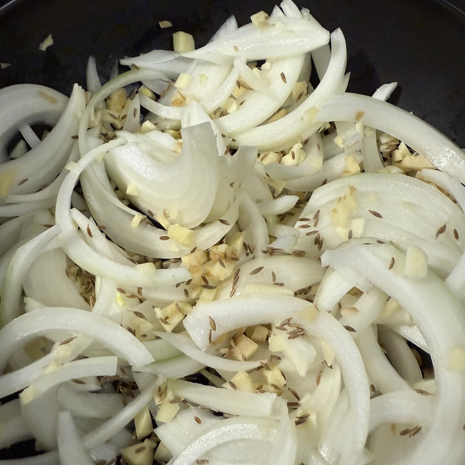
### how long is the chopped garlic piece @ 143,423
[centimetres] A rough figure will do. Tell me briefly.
At its longest, the chopped garlic piece @ 143,423 measures roughly 1 centimetre.

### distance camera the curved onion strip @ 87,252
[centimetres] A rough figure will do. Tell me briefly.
From the viewpoint of this photo, the curved onion strip @ 87,252 is 21 centimetres away.

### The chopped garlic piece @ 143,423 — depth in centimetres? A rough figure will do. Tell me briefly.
From where the picture was taken, the chopped garlic piece @ 143,423 is about 21 centimetres away.

